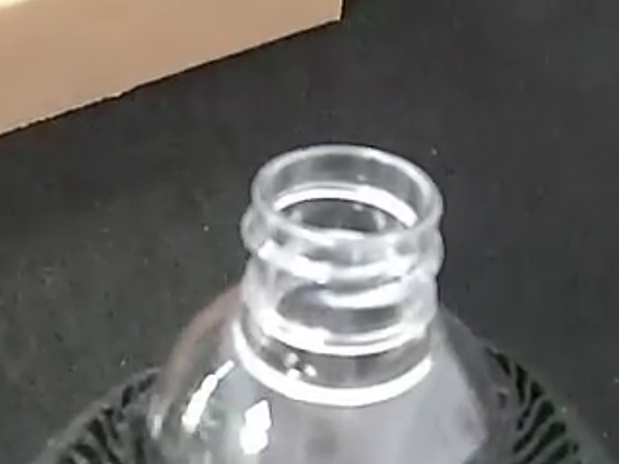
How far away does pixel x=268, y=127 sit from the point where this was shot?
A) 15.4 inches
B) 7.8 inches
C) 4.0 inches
B
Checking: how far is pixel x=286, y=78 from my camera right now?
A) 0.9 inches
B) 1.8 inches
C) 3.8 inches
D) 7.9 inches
D
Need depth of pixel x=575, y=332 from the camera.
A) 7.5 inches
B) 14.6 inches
A
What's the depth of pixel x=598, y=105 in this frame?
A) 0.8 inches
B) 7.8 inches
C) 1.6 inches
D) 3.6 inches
B
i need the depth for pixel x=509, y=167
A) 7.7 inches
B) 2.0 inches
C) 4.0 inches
A
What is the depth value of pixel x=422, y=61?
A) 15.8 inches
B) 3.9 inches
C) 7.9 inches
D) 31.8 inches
C
